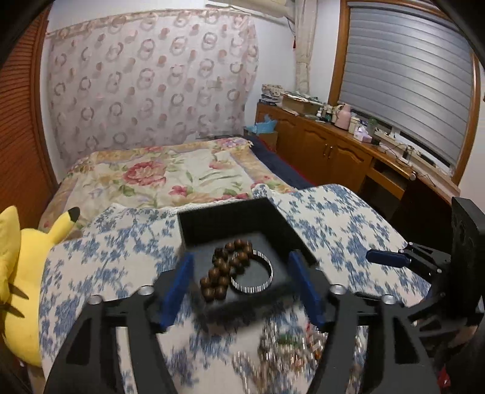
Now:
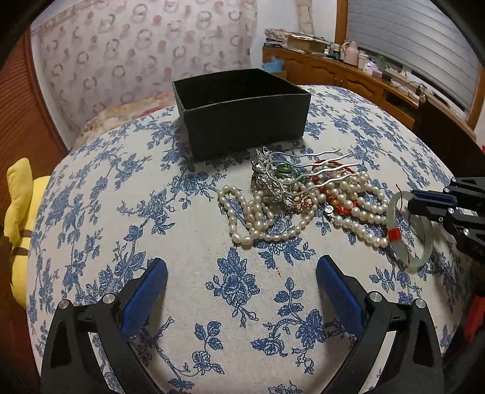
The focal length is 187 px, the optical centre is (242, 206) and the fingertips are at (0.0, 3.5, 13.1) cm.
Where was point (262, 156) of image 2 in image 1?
[269, 330]
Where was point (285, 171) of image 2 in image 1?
[286, 342]
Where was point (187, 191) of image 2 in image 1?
[205, 353]
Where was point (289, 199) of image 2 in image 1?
[287, 365]
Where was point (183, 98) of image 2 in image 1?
[187, 230]
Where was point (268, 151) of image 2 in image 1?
[273, 321]
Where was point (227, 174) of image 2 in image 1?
[237, 337]
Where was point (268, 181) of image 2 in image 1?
[272, 356]
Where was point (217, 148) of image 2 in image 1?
[226, 311]
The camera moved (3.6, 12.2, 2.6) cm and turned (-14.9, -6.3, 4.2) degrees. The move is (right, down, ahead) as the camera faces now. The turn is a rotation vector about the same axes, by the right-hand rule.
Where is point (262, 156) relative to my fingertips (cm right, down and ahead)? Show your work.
Match in image 1: (269, 330)
Lens distortion: too large to triangulate
Depth by eye ~ 15.4 cm
Right of the camera = (x - centre x) * depth / focal length = (262 - 242) * 15.4 / 187 = 1.6 cm
Down from the camera = (y - centre y) * depth / focal length = (156 - 206) * 15.4 / 187 = -4.1 cm
Offset = (right, down, depth) - fingertips = (1.6, -4.1, 15.4) - (0.0, 3.5, 13.1) = (1.6, -7.6, 2.3) cm
Is that point where the fingertips would close? no
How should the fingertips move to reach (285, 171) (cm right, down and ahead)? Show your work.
Match in image 1: (286, 342)
Lens distortion: too large to triangulate
Depth by eye ~ 15.1 cm
Right of the camera = (x - centre x) * depth / focal length = (285 - 242) * 15.1 / 187 = 3.5 cm
Down from the camera = (y - centre y) * depth / focal length = (171 - 206) * 15.1 / 187 = -2.8 cm
Offset = (right, down, depth) - fingertips = (3.5, -2.8, 15.1) - (0.0, 3.5, 13.1) = (3.5, -6.3, 2.0) cm
Is that point where the fingertips would close? no
